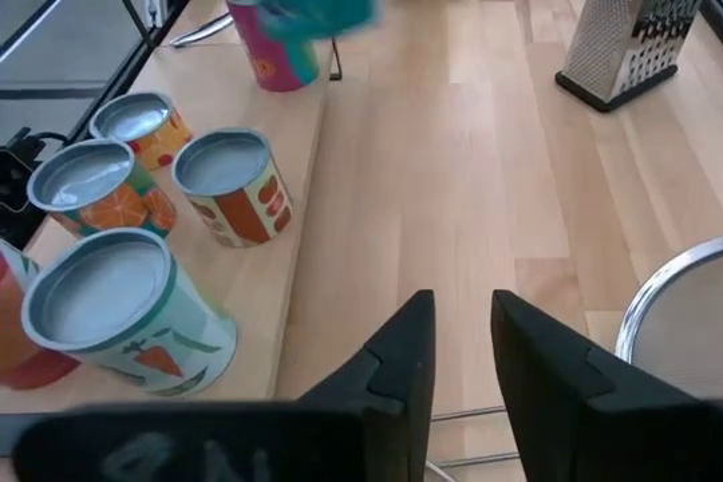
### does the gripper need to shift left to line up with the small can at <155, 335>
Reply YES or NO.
YES

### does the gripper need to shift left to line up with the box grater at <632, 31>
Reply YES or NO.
NO

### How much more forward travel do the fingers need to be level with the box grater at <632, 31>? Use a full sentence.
In the gripper's forward direction, the gap from the tips to the box grater at <632, 31> measures 0.336 meters.

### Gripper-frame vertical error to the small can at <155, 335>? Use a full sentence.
The TCP, moving up or down in the gripper's frame to center on the small can at <155, 335>, needs to go 0.057 meters down.

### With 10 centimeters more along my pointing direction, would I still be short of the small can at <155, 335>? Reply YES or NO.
NO

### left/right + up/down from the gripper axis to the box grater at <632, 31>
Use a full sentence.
The in-plane displacement from the gripper axis to the box grater at <632, 31> amounts to 0.176 meters to the right and 0.097 meters up.

